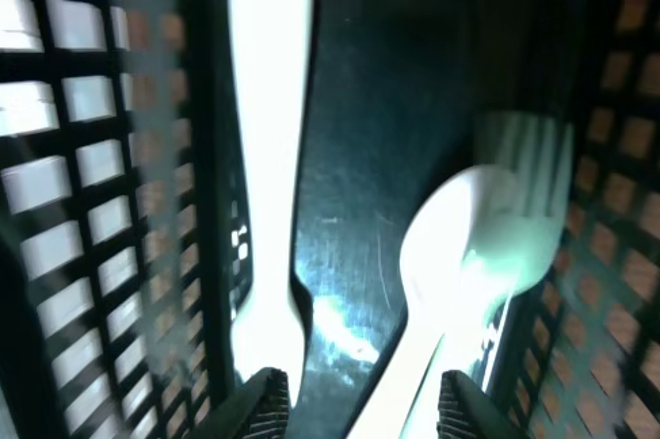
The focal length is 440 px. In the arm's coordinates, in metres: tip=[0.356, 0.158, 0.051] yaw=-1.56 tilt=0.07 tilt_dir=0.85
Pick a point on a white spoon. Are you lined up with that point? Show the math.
White spoon: pixel (438, 255)
Going straight down, the gripper lands at: (370, 280)
Error right in the picture ≈ 0.021 m
Error up in the picture ≈ 0.015 m
Picture right, in the arm's axes = (cos(yaw), sin(yaw)) = (cos(-1.56), sin(-1.56)) = (0.011, -1.000)
Picture up, in the arm's axes = (-sin(yaw), cos(yaw)) = (1.000, 0.011)
Move = error right × picture right + error up × picture up = 0.021 × (0.011, -1.000) + 0.015 × (1.000, 0.011) = (0.015, -0.021) m
Target = tip + move = (0.356, 0.158) + (0.015, -0.021) = (0.371, 0.137) m
Length of the move = √(0.015² + (-0.021)²) = 0.026 m
Lined up (within 0.02 m)? 0.026 ≥ 0.02, so no
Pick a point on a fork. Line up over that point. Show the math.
Fork: pixel (535, 142)
Going straight down, the gripper lands at: (370, 280)
Error right in the picture ≈ 0.045 m
Error up in the picture ≈ 0.049 m
Picture right, in the arm's axes = (cos(yaw), sin(yaw)) = (cos(-1.56), sin(-1.56)) = (0.011, -1.000)
Picture up, in the arm's axes = (-sin(yaw), cos(yaw)) = (1.000, 0.011)
Move = error right × picture right + error up × picture up = 0.045 × (0.011, -1.000) + 0.049 × (1.000, 0.011) = (0.049, -0.044) m
Target = tip + move = (0.356, 0.158) + (0.049, -0.044) = (0.405, 0.114) m
Length of the move = √(0.049² + (-0.044)²) = 0.066 m
Already lined up (within 0.02 m)? 0.066 ≥ 0.02, so no
